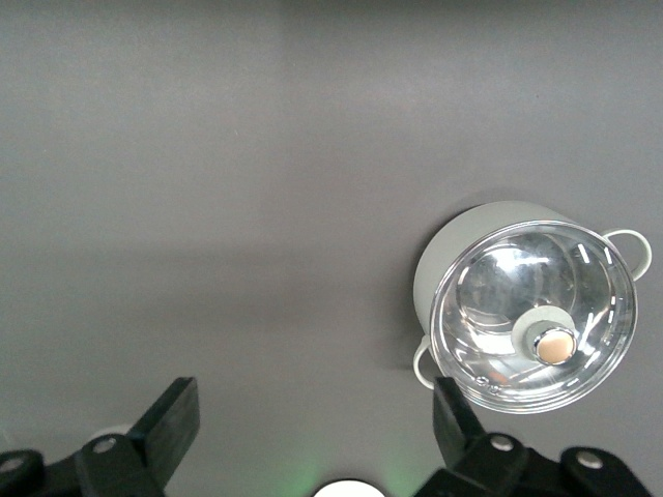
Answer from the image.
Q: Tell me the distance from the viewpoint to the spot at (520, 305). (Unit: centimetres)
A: 53.1
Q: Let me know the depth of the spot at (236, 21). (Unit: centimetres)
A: 50.2
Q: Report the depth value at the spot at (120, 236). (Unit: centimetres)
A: 58.4
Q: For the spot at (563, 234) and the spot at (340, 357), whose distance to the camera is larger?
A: spot at (340, 357)
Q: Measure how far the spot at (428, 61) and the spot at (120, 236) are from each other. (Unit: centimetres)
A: 49.2
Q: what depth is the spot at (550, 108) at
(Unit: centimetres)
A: 52.1
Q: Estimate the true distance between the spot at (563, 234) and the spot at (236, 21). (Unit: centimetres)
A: 47.2
